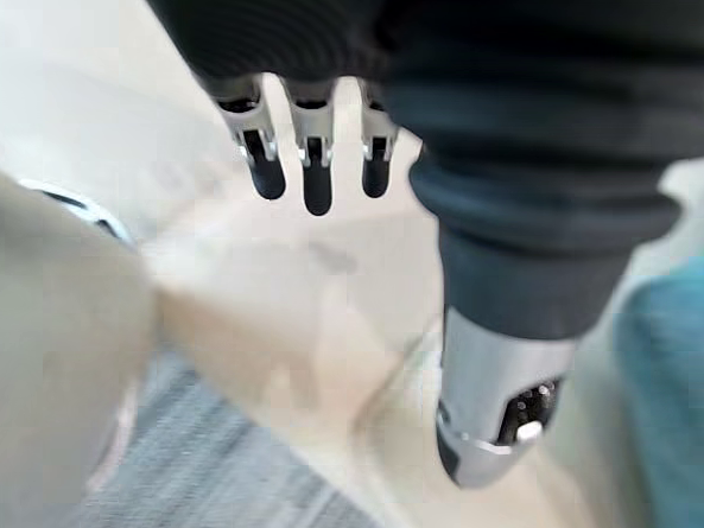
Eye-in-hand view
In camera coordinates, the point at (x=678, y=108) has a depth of 4 cm.
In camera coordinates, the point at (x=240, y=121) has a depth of 13 cm.
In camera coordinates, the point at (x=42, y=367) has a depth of 10 cm.
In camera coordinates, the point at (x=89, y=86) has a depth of 17 cm.
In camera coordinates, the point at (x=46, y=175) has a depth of 16 cm.
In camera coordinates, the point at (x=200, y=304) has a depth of 19 cm.
